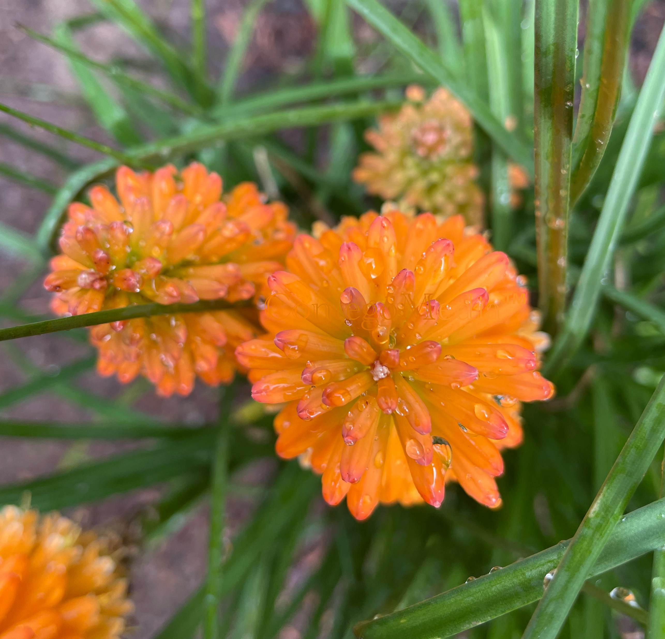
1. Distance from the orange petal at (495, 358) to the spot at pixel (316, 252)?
0.046 m
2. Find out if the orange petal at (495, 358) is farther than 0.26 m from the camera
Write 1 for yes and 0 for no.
0
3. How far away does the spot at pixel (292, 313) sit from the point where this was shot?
0.124 m
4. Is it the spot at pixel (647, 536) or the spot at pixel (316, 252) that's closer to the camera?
The spot at pixel (647, 536)
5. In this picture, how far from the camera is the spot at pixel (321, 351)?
0.125 m
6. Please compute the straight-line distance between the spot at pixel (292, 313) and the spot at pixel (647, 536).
0.080 m
